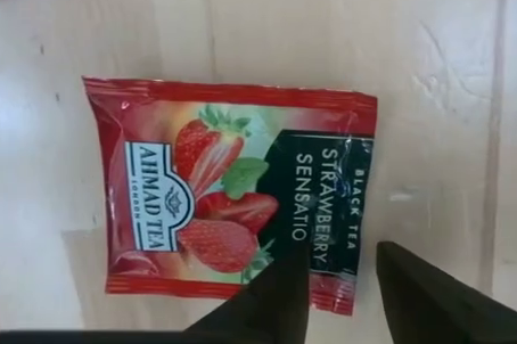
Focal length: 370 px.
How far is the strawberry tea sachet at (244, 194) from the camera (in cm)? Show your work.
Physical size ~ 6.1 cm
Edges: (105, 183), (363, 204)
Size in the image = sqrt((363 - 105)**2 + (204 - 183)**2) = 259 px
Depth = focal length * physical size / size in the image = 370 * 6.1 / 259 = 8.7 cm
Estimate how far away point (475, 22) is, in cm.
8.1
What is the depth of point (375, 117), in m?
0.084
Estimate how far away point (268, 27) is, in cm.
8.5
